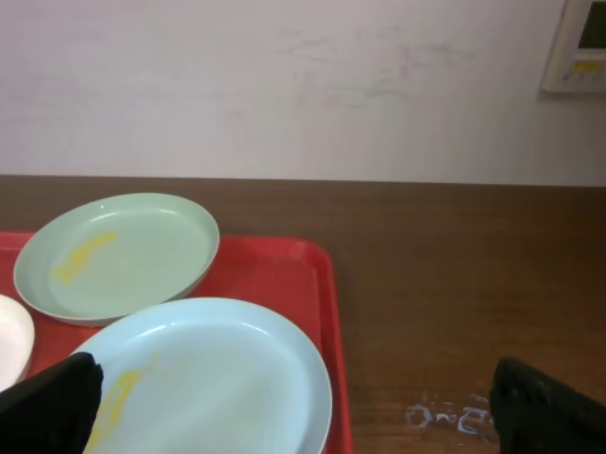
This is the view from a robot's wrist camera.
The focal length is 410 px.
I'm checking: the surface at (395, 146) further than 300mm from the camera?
Yep

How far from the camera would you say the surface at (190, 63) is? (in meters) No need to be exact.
The camera is 0.55m from the surface at (190, 63).

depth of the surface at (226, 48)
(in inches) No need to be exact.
It's roughly 21in from the lens.

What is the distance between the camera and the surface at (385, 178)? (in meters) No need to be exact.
Looks like 0.63m.

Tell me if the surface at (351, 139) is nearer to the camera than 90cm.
Yep

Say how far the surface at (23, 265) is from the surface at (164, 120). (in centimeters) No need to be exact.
Estimated: 29cm.

